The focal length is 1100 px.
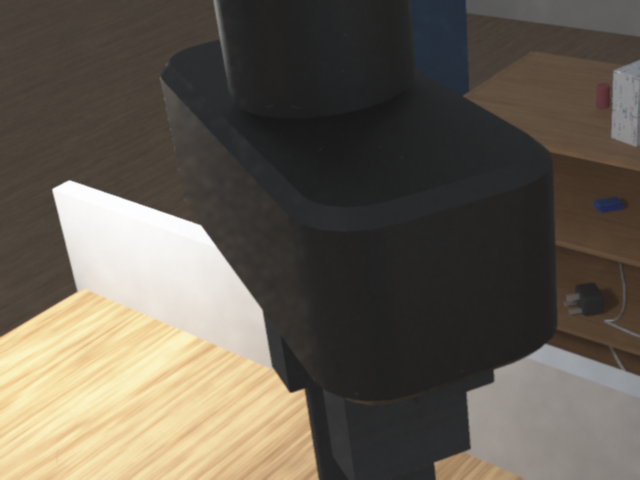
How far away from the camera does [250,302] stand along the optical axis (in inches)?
35.25

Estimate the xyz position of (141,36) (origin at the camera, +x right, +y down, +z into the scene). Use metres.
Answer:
(-0.700, -0.798, 4.305)

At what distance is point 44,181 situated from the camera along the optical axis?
3202 mm

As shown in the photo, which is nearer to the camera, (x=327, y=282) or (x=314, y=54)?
(x=327, y=282)

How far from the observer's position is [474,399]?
770 millimetres

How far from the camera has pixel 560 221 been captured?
154.6 centimetres

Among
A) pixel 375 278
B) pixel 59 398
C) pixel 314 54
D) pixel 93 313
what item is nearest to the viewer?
pixel 375 278

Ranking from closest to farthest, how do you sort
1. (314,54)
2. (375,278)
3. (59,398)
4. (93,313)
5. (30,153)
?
(375,278)
(314,54)
(59,398)
(93,313)
(30,153)

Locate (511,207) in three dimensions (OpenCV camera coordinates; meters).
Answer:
(0.039, -0.007, 0.224)

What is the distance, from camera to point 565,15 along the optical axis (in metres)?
3.893

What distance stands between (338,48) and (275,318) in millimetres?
65

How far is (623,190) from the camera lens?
1607 mm

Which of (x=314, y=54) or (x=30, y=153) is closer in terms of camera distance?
(x=314, y=54)

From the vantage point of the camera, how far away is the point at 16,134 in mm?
3543

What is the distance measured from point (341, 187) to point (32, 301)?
2486 millimetres

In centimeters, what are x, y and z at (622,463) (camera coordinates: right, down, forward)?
(19.4, 14.4, 70.5)

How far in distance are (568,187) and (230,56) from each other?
1.427 metres

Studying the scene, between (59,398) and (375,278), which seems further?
(59,398)

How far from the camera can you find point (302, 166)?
238 mm

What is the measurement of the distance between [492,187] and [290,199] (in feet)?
0.136

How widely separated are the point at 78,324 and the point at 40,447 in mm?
174

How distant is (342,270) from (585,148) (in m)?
1.258

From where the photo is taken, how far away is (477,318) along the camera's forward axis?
23.3 cm
